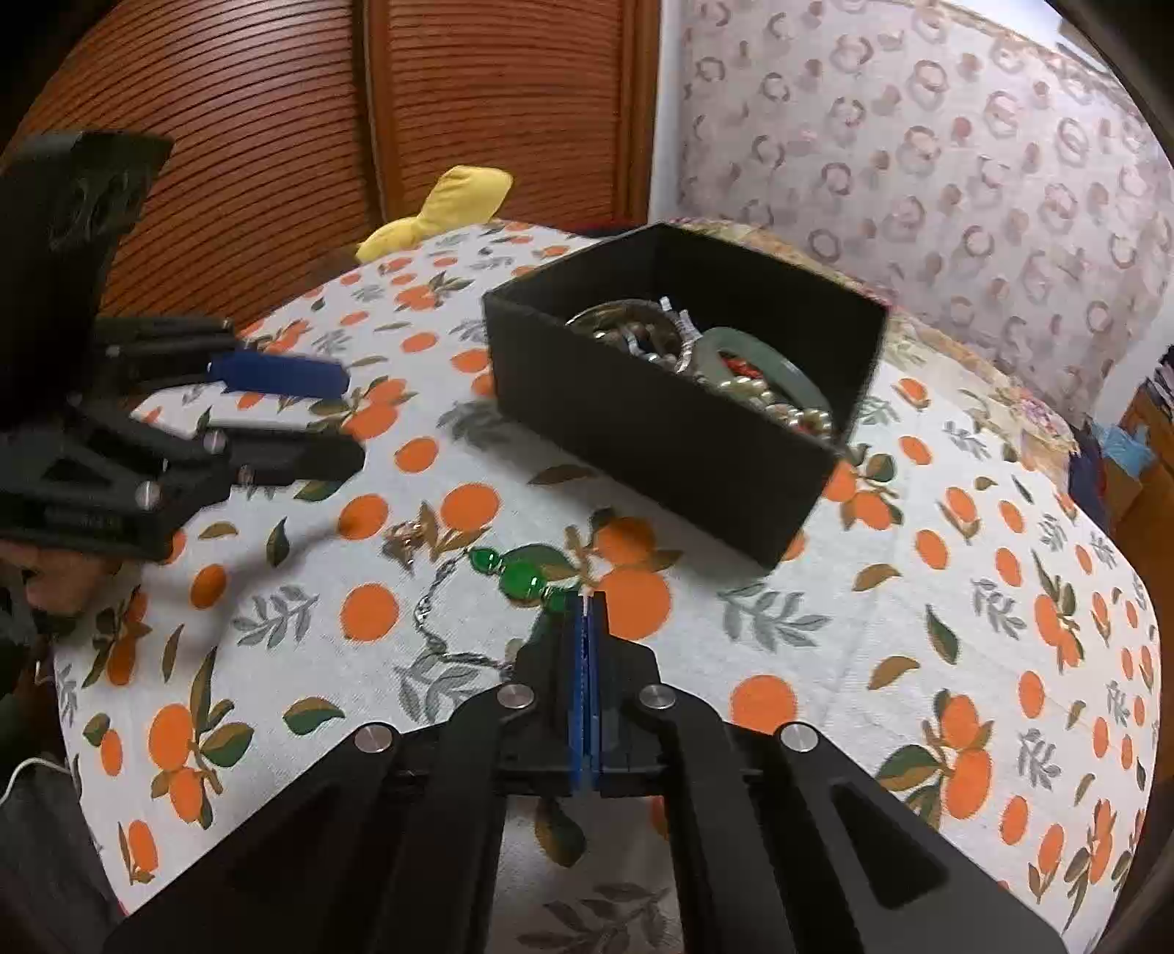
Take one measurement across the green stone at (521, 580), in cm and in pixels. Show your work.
True size ≈ 1.5 cm
Edges: (500, 580), (546, 580)
Apparent size = 546 − 500 = 46 px
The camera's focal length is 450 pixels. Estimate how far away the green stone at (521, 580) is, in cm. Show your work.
Depth = focal length × true size ÷ apparent size = 450 × 1.5 ÷ 46 = 14.7 cm
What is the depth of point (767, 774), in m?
0.064
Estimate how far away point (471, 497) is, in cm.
16.2
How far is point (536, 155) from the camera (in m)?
0.824
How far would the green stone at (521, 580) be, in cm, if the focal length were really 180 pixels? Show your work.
Depth = focal length × true size ÷ apparent size = 180 × 1.5 ÷ 46 = 5.9 cm
